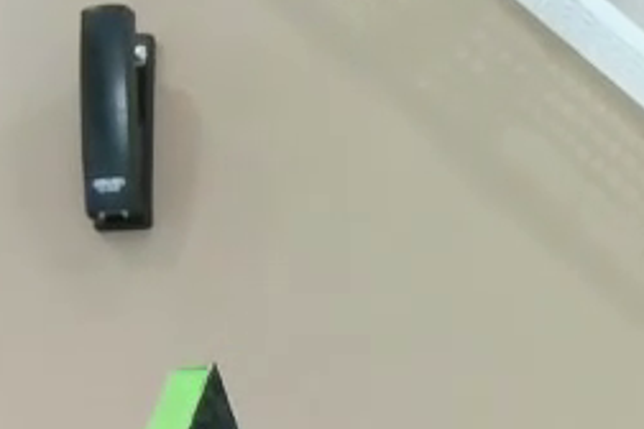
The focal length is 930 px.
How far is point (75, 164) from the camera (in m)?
0.507
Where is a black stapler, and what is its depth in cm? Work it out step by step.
Location: (118, 57)
Edges: (117, 6), (117, 228)
Size in pixels = 228 − 6 = 222 px
Real size ≈ 11.9 cm
Distance = focal length × real size / size in pixels = 930 × 11.9 / 222 = 49.9 cm
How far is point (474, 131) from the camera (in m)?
0.530
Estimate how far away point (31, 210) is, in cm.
49.4
